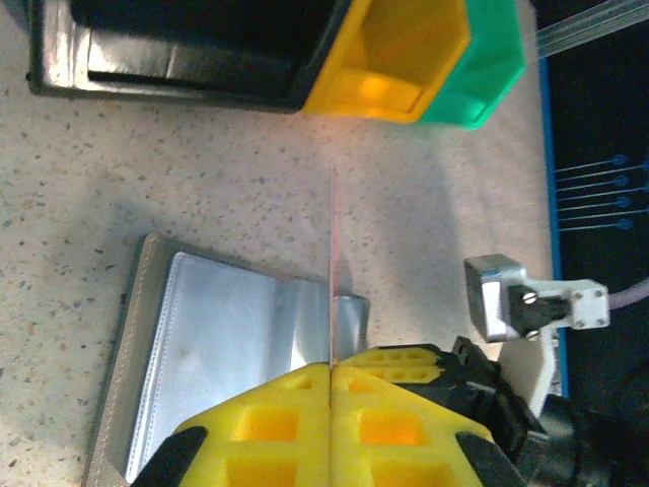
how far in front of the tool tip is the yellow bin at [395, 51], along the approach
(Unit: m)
0.251m
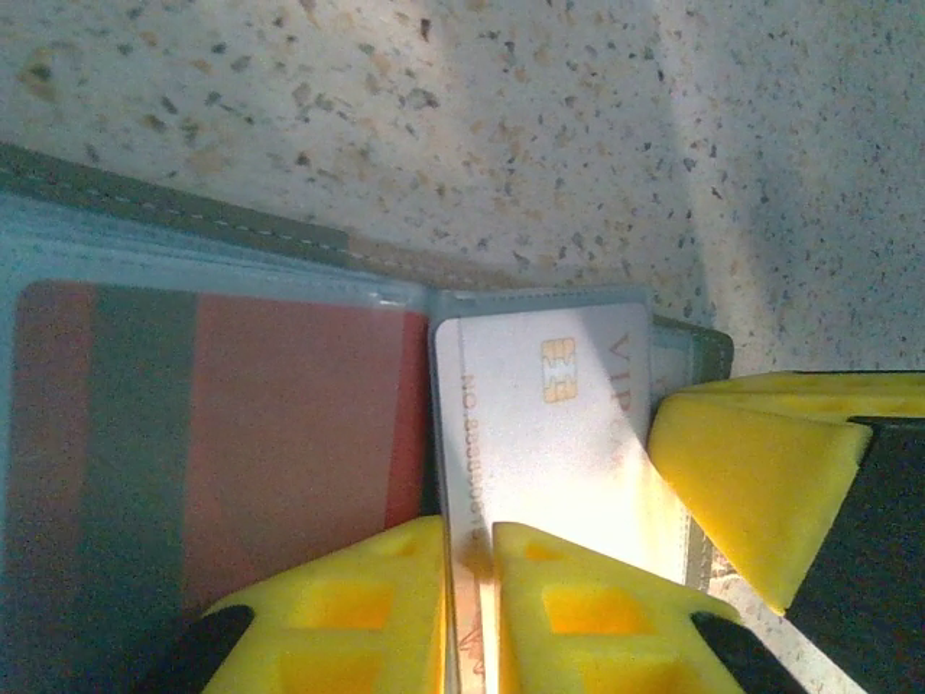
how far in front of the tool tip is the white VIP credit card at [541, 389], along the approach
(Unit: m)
0.020m
